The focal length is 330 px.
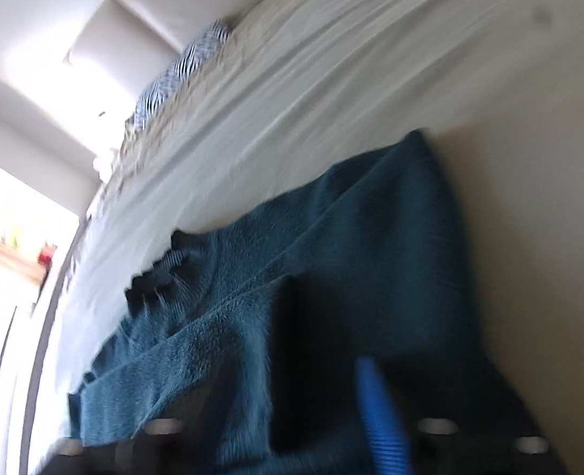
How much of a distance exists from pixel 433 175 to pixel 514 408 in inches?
4.54

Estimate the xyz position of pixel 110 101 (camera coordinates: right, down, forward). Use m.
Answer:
(-1.062, -0.835, 1.644)

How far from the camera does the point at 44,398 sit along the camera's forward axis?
53.4 cm

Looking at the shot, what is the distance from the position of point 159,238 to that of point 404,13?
15.51 inches

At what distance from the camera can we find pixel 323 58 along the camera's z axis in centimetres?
35.8

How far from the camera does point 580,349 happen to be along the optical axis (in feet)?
0.27

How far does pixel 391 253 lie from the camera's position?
0.504ft

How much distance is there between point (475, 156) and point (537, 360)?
4.36 inches

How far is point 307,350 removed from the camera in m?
0.16

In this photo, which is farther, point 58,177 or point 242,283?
point 58,177

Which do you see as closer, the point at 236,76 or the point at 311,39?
the point at 311,39

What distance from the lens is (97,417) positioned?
0.26m

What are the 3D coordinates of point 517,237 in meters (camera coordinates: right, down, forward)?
(0.098, -0.003, 0.122)

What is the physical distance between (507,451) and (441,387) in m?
0.05

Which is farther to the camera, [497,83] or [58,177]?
[58,177]

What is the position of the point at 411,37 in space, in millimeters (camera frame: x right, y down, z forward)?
(108, -191, 258)

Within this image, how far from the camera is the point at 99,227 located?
0.81 m

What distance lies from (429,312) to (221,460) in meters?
0.13

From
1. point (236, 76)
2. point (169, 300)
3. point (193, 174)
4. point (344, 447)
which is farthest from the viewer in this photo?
point (236, 76)

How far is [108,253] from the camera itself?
1.908ft

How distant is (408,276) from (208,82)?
2.870 feet

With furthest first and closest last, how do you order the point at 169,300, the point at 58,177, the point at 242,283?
1. the point at 58,177
2. the point at 169,300
3. the point at 242,283

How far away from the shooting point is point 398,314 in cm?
13.4
